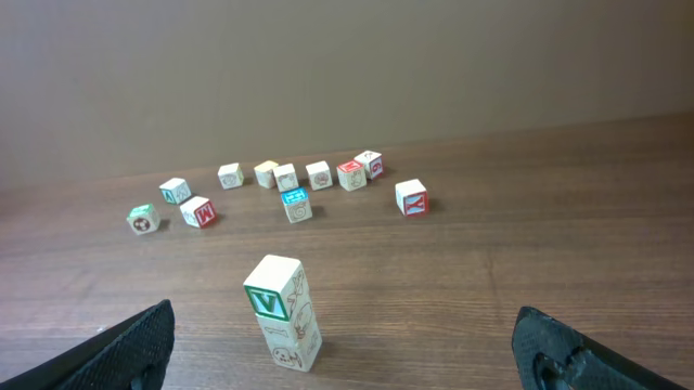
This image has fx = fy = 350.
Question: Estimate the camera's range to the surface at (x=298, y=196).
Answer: 44.4 centimeters

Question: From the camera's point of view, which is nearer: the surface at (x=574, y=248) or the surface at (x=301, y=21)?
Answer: The surface at (x=574, y=248)

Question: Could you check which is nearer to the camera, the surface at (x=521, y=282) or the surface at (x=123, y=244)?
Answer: The surface at (x=521, y=282)

